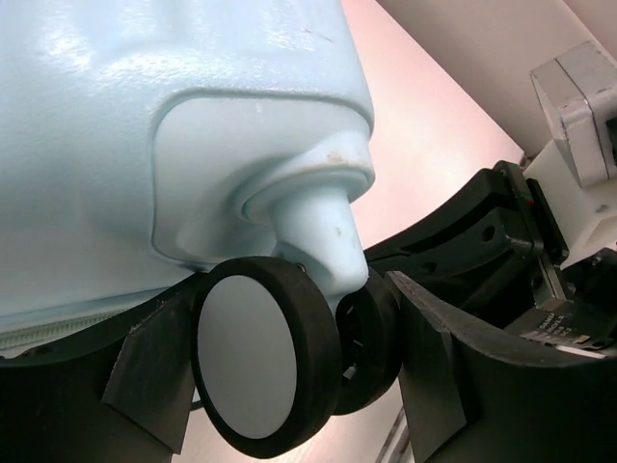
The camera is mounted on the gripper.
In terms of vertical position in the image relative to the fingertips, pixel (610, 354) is further down.
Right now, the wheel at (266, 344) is 2.0 inches from the gripper tips.
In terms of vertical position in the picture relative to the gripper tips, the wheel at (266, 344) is further down.
